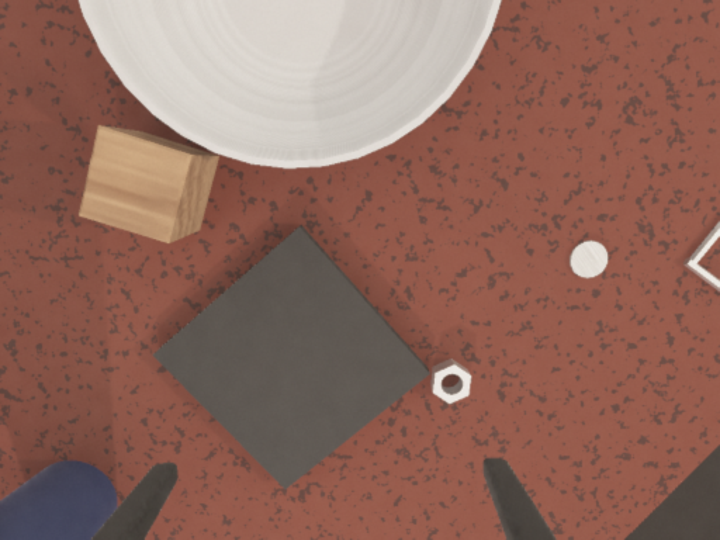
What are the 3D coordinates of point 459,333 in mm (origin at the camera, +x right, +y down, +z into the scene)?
(54, 35, 299)

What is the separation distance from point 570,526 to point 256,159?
276 mm

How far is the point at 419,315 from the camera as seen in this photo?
297mm

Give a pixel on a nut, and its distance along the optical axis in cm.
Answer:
(457,388), 29.9 cm

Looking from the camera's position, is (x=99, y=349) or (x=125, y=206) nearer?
(x=125, y=206)

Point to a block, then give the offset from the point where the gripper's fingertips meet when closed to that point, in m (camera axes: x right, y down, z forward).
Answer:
(146, 184), offset (-0.084, -0.083, 0.105)

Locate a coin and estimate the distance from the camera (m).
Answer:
(588,259), 0.290 m

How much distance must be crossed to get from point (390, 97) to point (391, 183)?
0.153ft

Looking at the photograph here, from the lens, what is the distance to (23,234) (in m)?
0.287

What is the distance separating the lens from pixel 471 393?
0.306 m

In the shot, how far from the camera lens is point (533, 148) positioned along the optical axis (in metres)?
0.280

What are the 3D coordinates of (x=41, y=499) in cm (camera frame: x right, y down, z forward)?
(-15.7, 11.3, 26.9)

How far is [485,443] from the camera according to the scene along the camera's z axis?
31.2 centimetres

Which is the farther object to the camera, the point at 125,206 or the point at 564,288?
the point at 564,288

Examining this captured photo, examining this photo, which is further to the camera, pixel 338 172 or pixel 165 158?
pixel 338 172

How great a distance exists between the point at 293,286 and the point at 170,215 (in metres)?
0.075

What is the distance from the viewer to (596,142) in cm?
28.0

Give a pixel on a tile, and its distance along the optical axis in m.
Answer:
(293, 359), 0.291 m

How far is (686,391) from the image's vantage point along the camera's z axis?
12.08 inches

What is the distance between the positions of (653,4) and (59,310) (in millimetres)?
342

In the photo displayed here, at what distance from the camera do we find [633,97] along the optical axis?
0.905 ft
